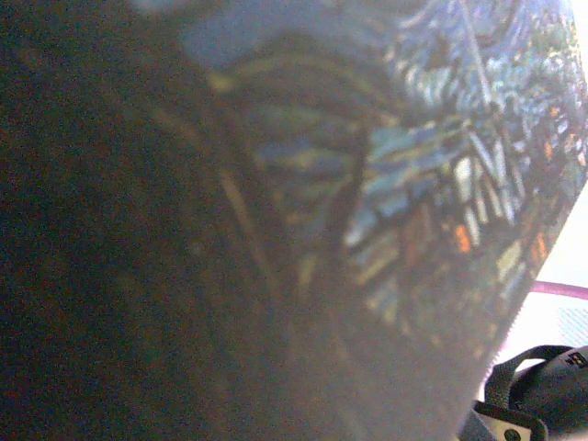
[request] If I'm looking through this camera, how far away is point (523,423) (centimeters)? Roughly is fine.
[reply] 15 centimeters
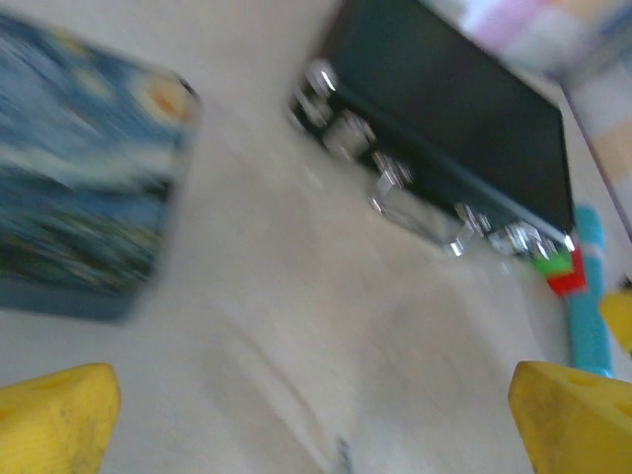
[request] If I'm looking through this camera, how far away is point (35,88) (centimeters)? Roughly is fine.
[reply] 18 centimeters
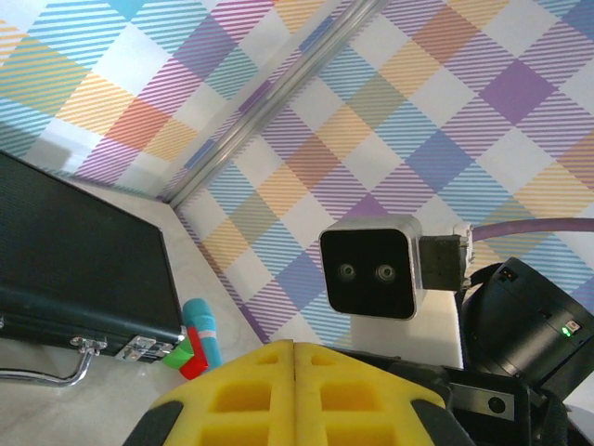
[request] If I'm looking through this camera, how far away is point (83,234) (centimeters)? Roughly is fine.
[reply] 41 centimeters
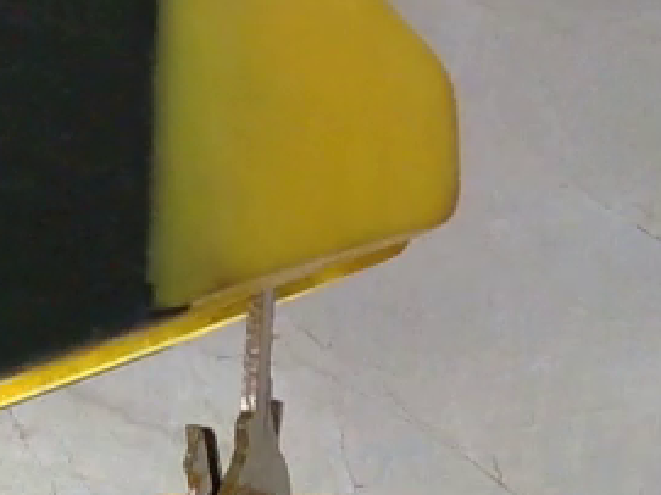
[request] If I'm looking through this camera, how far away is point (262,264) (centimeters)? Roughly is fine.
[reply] 7 centimeters
